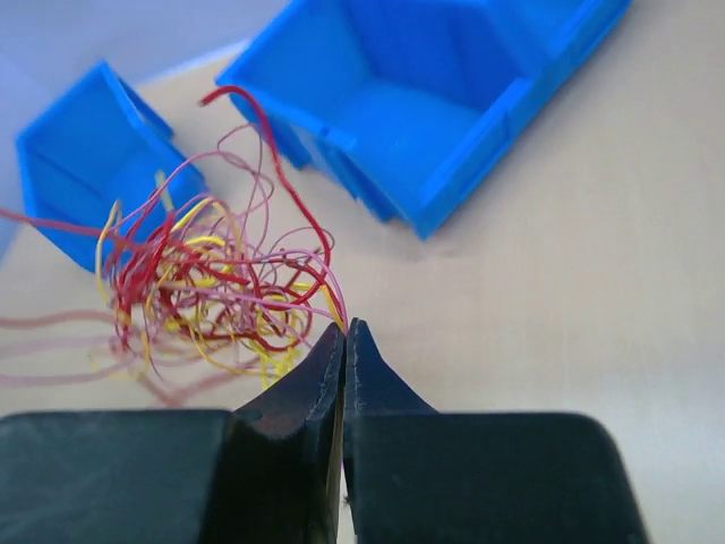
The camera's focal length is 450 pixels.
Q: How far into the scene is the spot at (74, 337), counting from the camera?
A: Around 49.7 cm
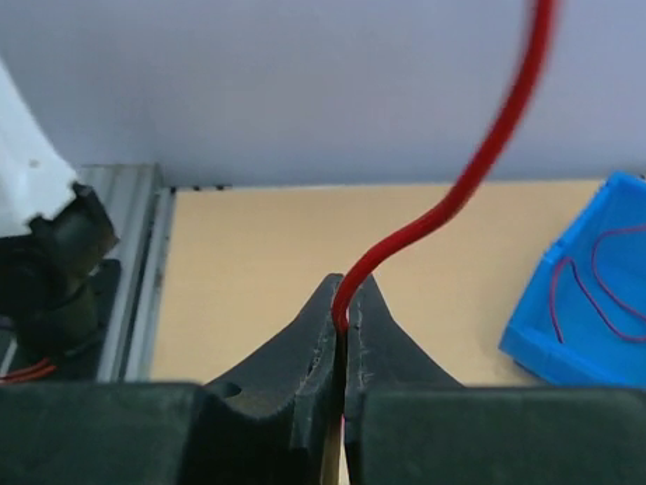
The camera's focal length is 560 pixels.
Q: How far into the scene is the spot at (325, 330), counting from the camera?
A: Around 10.3 cm
